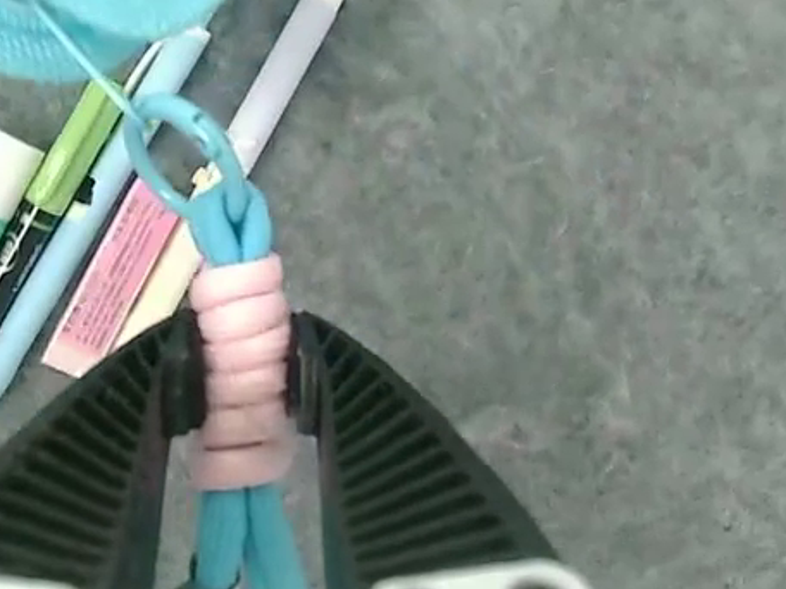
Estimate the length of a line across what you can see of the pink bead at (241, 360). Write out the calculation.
Physical size ≈ 3.6 cm
Endpoints: (239, 266), (244, 487)
Size in pixels = sqrt((244 - 239)^2 + (487 - 266)^2) = 221 px
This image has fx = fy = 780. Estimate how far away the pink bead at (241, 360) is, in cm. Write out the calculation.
Distance from the camera = focal length * physical size / size in pixels = 780 * 3.6 / 221 = 12.7 cm
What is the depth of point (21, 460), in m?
0.095
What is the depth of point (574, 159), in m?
0.266
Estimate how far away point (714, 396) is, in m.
0.282
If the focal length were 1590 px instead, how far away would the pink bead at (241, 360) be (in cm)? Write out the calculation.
Distance from the camera = focal length * physical size / size in pixels = 1590 * 3.6 / 221 = 25.9 cm
